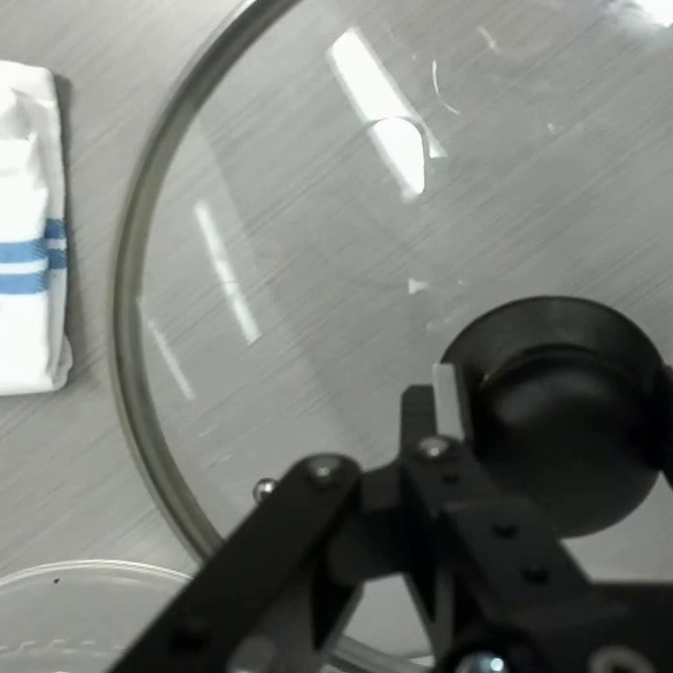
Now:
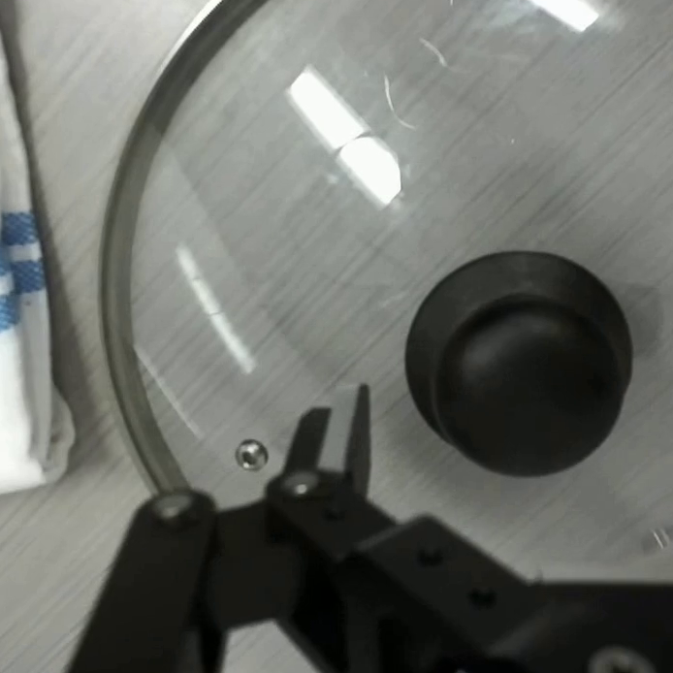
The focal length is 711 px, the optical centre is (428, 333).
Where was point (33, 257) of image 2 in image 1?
[61, 247]
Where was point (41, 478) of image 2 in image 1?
[50, 387]
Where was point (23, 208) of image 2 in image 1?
[59, 216]
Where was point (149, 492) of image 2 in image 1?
[117, 405]
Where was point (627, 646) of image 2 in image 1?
on the gripper
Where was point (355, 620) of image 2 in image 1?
on the gripper
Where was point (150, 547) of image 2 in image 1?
on the gripper
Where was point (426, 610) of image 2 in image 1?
on the gripper
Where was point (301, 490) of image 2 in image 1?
on the gripper
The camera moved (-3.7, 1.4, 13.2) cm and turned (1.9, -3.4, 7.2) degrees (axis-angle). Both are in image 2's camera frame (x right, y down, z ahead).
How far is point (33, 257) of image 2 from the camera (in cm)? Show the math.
Same point in image 1: (61, 247)
Lens distortion: small
Without the rotation = (61, 247) rotated by (-1.9, 3.4, -7.2) degrees = (108, 315)
Parallax in x = 108 - 33 = 75 px
Pixels from centre = 108 - 428 = -320 px
Depth = (focal length * move right - pixels from centre * move ahead) / parallax = (711 * (-3.7) - (-320) * 13.2) / 75 = (-2630.7 - (-4224)) / 75 = 1593.3 / 75 = 21.2 cm
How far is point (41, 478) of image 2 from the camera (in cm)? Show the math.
Same point in image 1: (50, 387)
Lens distortion: small
Without the rotation = (50, 387) rotated by (-1.9, 3.4, -7.2) degrees = (112, 452)
Parallax in x = 112 - 41 = 71 px
Pixels from centre = 112 - 428 = -316 px
Depth = (focal length * move right - pixels from centre * move ahead) / parallax = (711 * (-3.7) - (-316) * 13.2) / 71 = (-2630.7 - (-4171.2)) / 71 = 1540.5 / 71 = 21.7 cm
